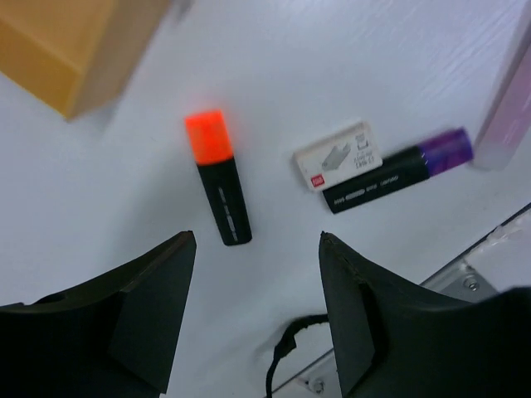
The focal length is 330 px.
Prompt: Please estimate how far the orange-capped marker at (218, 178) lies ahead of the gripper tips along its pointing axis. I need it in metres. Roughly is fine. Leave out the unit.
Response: 0.08

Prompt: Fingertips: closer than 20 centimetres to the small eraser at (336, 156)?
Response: Yes.

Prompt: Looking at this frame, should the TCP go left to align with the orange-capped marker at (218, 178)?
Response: Yes.

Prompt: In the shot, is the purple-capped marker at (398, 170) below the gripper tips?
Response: No.

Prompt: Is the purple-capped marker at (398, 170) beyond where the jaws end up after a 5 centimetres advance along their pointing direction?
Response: Yes.

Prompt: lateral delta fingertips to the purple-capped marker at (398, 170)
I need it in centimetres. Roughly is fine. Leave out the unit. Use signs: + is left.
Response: -10

